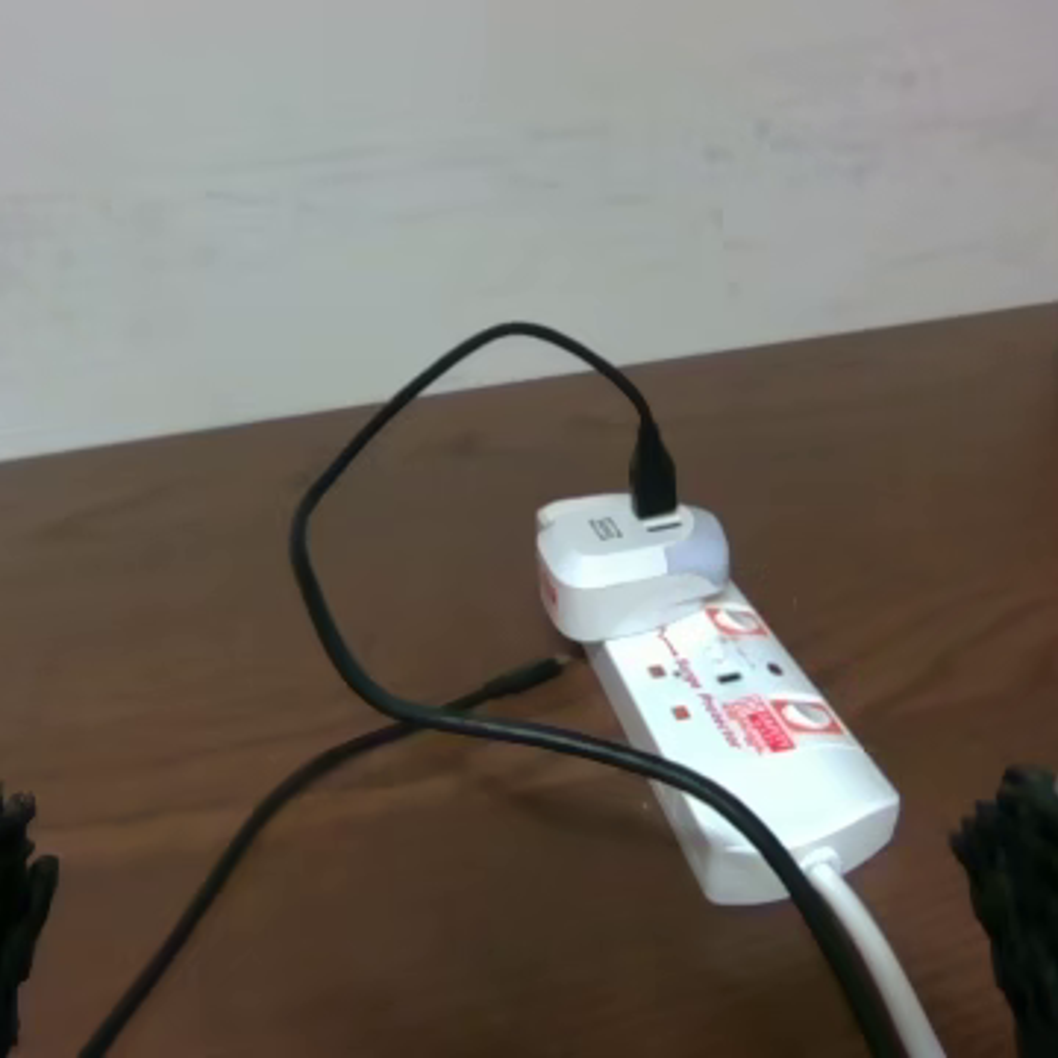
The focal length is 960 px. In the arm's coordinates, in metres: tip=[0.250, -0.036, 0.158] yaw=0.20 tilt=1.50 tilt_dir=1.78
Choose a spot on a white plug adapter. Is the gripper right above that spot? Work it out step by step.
White plug adapter: pixel (718, 706)
Spot straight below the gripper: below the picture
Offset right in the picture ≈ 0.063 m
Offset up in the picture ≈ 0.170 m
Picture right, in the arm's axes = (cos(yaw), sin(yaw)) = (cos(0.20), sin(0.20)) = (0.980, 0.199)
Picture up, in the arm's axes = (-sin(yaw), cos(yaw)) = (-0.199, 0.980)
Move = offset right · picture right + offset up · picture up = 0.063 · (0.980, 0.199) + 0.170 · (-0.199, 0.980) = (0.028, 0.179) m
Goal = tip + move = (0.250, -0.036) + (0.028, 0.179) = (0.278, 0.143) m
Distance to move = √(0.028² + 0.179²) = 0.181 m
Lined up (within 0.02 m)? 0.181 ≥ 0.02, so no
